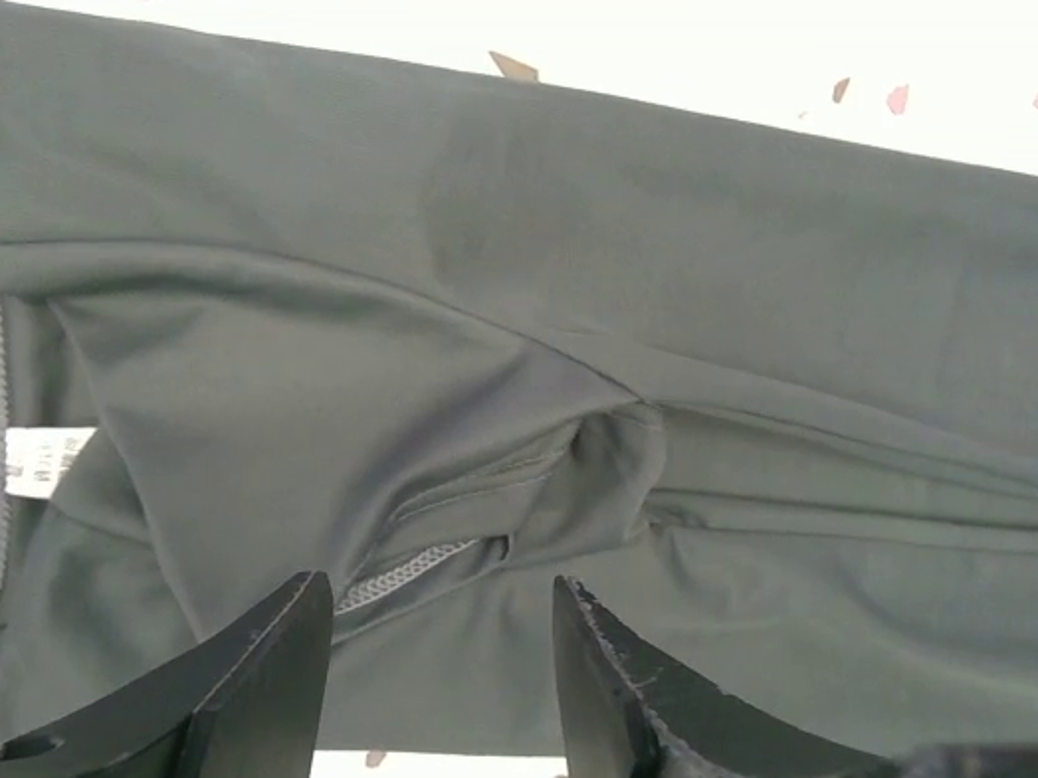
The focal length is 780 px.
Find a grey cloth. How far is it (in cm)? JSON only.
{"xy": [753, 379], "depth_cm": 26.0}
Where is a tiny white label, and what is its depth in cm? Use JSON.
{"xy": [40, 452], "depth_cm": 23.5}
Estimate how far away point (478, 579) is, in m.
0.26
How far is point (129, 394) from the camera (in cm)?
23.6
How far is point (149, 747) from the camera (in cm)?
7.1
